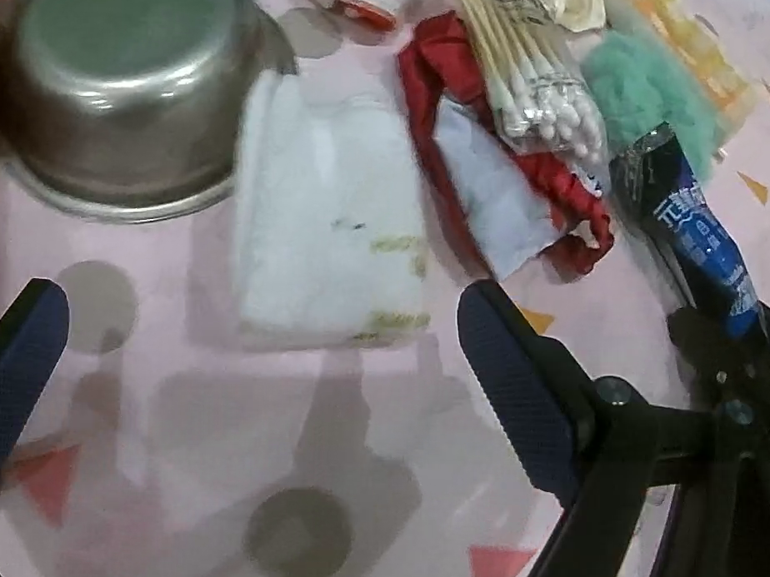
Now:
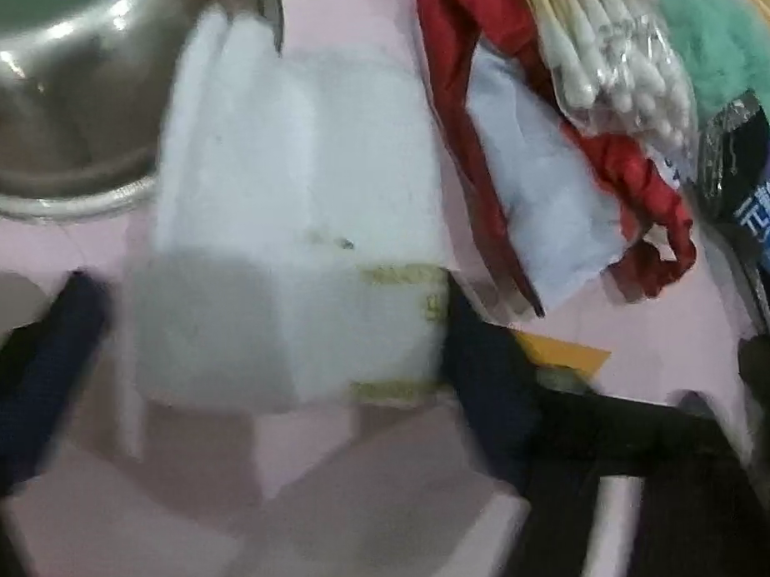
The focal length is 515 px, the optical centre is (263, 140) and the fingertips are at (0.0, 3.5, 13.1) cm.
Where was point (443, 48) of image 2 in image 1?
[418, 98]
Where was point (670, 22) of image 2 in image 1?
[591, 73]
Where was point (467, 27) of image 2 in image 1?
[435, 83]
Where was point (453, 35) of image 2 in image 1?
[425, 88]
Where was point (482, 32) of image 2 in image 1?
[446, 86]
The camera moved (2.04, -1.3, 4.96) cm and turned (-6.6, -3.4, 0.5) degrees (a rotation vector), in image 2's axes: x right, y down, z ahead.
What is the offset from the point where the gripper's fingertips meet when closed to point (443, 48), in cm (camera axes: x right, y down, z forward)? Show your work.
Same point in image 1: (418, 98)
Lens distortion: too large to triangulate
Depth ≈ 14.3 cm
Right of the camera ≈ 5.3 cm
Down from the camera ≈ -2.7 cm
Offset = (right, down, depth) − fingertips = (5.3, -2.7, 14.3) − (0.0, 3.5, 13.1) = (5.3, -6.2, 1.2) cm
If I closed now, would that point be between the fingertips? no
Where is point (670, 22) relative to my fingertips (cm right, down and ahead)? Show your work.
Same point in image 1: (591, 73)
Lens distortion: too large to triangulate
Depth ≈ 14.3 cm
Right of the camera ≈ 15.1 cm
Down from the camera ≈ -4.4 cm
Offset = (right, down, depth) − fingertips = (15.1, -4.4, 14.3) − (0.0, 3.5, 13.1) = (15.1, -7.9, 1.2) cm
If I closed now, would that point be between the fingertips? no
